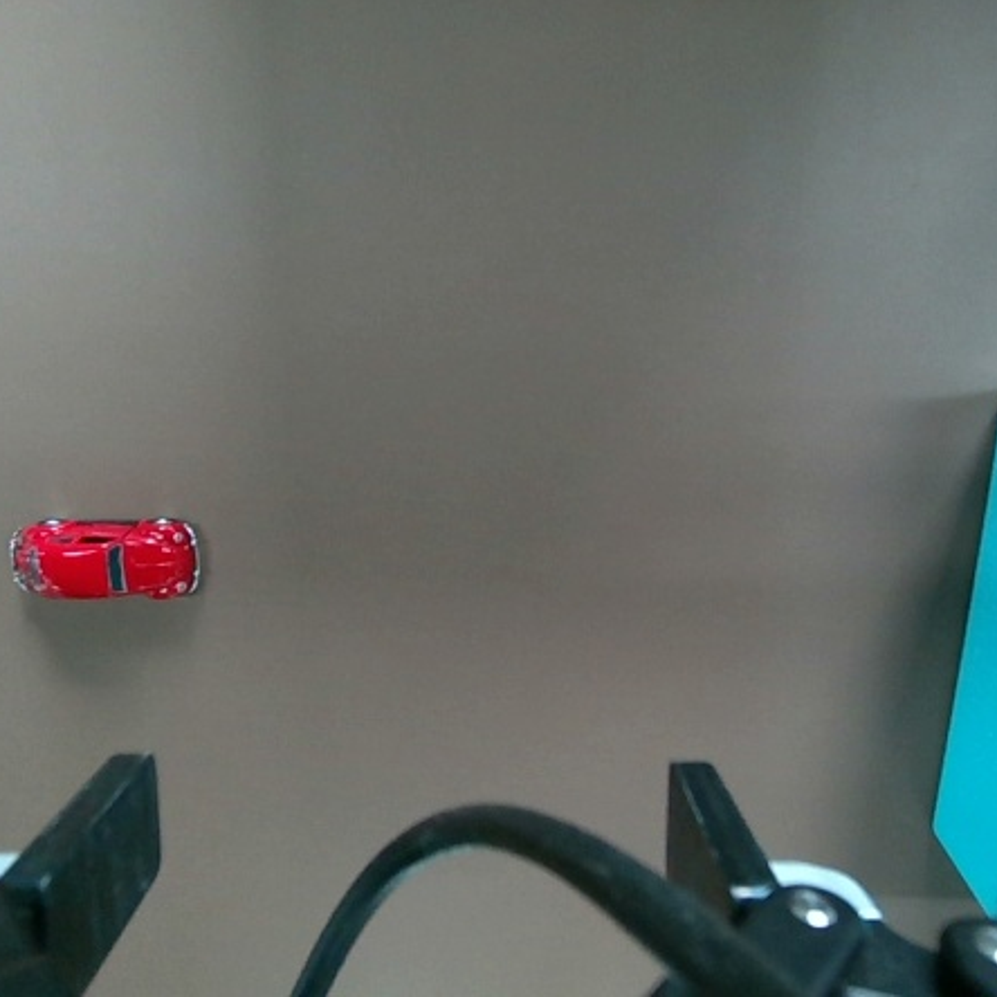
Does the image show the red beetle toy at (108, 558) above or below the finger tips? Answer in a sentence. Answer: In the image, the red beetle toy at (108, 558) is above the finger tips.
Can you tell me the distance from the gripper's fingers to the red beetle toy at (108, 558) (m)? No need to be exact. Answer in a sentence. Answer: I'd put it at 0.33 m.
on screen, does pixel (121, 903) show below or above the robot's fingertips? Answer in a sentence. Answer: In the shot, pixel (121, 903) is below the robot's fingertips.
